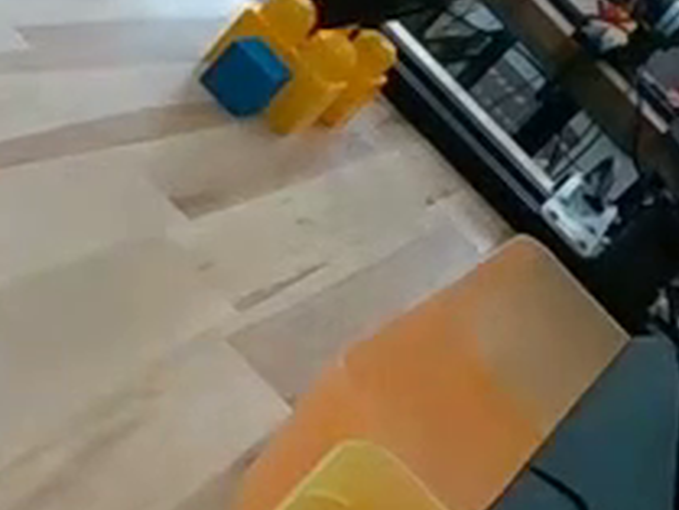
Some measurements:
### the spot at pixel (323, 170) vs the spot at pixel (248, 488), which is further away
spot at pixel (323, 170)

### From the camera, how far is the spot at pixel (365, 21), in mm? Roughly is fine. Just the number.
621

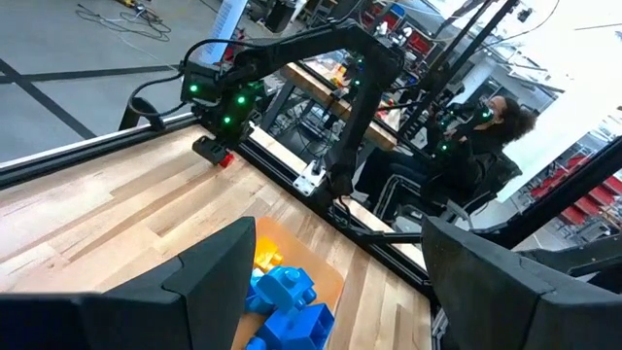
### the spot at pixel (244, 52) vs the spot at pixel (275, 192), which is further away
spot at pixel (275, 192)

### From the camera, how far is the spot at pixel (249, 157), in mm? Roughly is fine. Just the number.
794

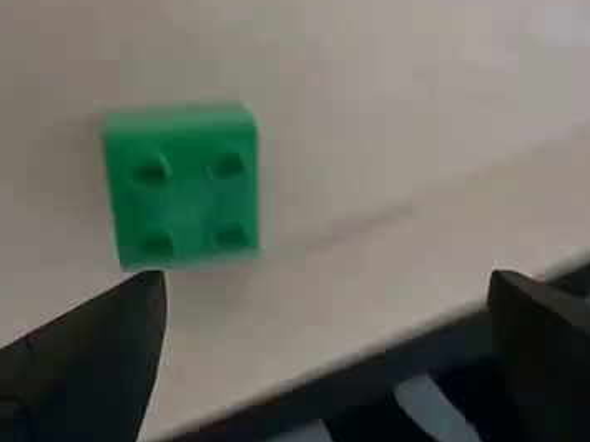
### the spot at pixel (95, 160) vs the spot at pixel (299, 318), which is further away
spot at pixel (299, 318)

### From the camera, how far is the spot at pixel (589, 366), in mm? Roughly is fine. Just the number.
78

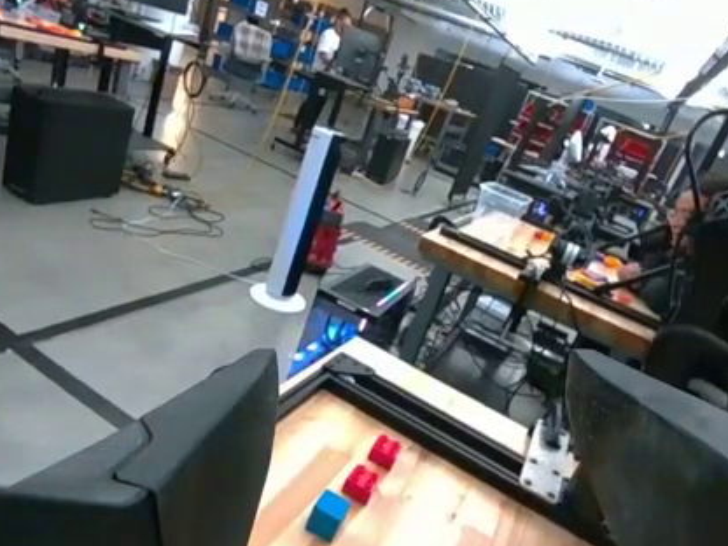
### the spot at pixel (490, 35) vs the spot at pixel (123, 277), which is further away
spot at pixel (490, 35)

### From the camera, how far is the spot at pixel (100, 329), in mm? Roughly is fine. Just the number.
2353

